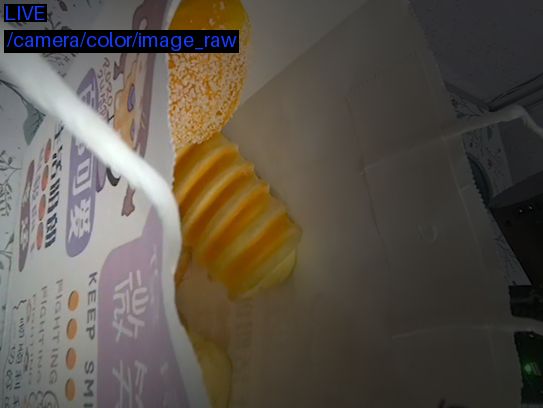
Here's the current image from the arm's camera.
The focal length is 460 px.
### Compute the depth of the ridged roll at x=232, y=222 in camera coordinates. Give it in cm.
26.4 centimetres

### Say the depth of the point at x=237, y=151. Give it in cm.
28.1 centimetres

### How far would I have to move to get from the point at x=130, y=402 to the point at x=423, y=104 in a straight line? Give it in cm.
16.6 centimetres

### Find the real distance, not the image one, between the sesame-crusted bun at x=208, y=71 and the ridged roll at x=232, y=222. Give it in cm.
8.6 centimetres

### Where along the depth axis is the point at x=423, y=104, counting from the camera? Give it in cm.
21.3 centimetres

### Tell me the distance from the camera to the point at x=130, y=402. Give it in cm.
14.6 centimetres

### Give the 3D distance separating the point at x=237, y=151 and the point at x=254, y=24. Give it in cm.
7.4 centimetres

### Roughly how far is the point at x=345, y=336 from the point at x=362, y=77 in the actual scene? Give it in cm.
12.1 centimetres

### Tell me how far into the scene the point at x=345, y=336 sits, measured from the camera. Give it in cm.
23.7 centimetres

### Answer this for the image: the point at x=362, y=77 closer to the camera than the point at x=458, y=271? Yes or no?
no

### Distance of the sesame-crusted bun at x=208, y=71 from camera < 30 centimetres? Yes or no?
yes

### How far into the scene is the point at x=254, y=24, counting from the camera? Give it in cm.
23.8 centimetres

